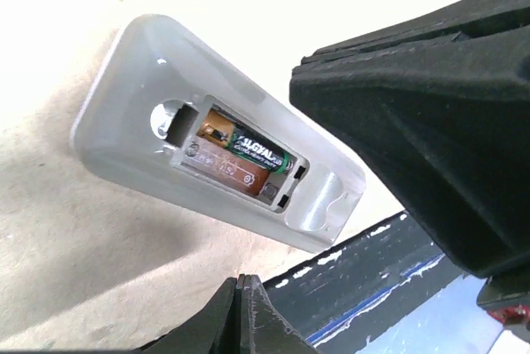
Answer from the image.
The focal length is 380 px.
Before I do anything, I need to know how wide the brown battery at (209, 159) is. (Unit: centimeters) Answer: 1.0 cm
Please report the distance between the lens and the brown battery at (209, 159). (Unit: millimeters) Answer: 125 mm
